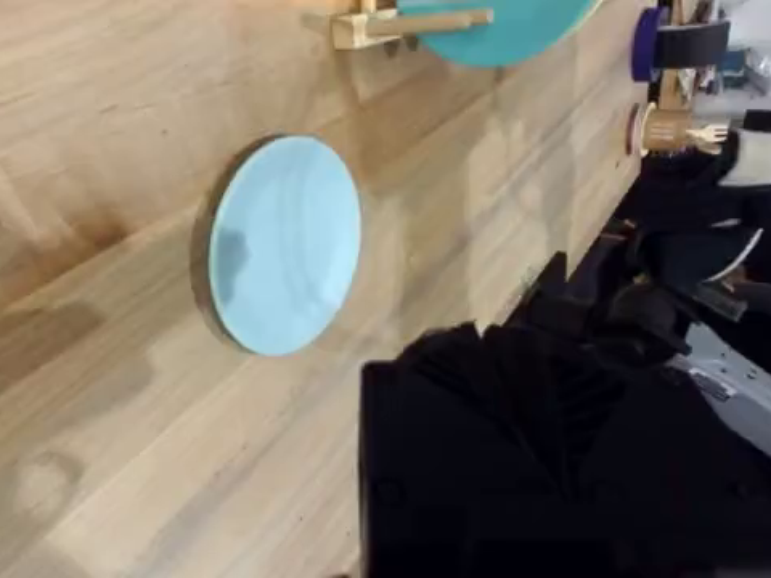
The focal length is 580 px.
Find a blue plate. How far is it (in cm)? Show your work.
Pixel: (285, 235)
Edge pixels: (285, 138), (285, 354)
Size in pixels = 354 − 138 = 216 px
True size ≈ 11.3 cm
Distance = focal length × true size / size in pixels = 580 × 11.3 / 216 = 30.3 cm
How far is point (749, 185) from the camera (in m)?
1.47
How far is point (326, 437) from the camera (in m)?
0.39
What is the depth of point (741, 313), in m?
1.93
